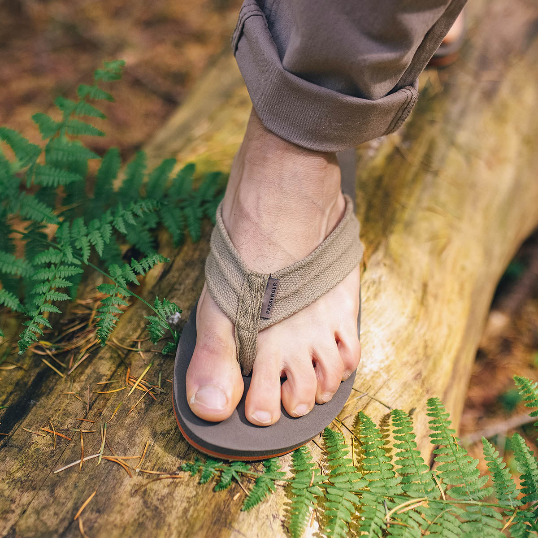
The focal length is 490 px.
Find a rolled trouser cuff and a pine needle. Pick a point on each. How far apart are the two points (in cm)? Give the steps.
Rolled trouser cuff: at (309, 99), depth ~ 26.8 cm
Pine needle: at (75, 463), depth ~ 27.2 cm
Offset across the image ~ 24.1 cm
Depth offset = 27.2 - 26.8 = 0.4 cm
Total distance = sqrt(offset across the image**2 + depth offset**2) = sqrt(24.1**2 + 0.4**2) = 24.1 cm
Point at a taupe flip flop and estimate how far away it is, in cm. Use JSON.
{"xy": [248, 326], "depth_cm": 29.4}
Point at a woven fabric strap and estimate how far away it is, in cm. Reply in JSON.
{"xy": [276, 285], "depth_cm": 30.0}
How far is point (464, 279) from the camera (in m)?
0.392
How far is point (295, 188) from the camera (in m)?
0.308
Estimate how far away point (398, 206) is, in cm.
40.7
